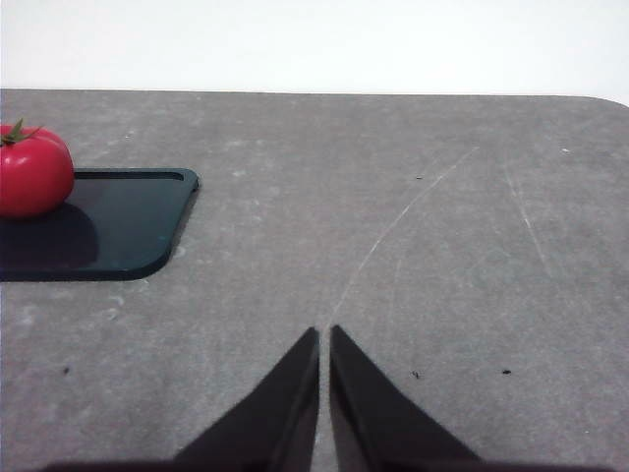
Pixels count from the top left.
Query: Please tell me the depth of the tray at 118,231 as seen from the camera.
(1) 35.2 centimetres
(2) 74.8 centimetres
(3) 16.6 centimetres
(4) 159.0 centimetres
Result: 1
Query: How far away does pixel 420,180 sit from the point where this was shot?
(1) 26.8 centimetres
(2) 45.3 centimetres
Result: 2
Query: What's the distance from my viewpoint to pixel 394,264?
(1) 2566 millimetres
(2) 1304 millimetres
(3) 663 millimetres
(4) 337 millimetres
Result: 4
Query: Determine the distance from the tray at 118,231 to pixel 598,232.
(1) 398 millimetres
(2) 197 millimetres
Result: 1
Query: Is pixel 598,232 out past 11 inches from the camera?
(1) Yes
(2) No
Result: 1
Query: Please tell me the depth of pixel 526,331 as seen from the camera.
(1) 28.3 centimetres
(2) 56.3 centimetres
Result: 1
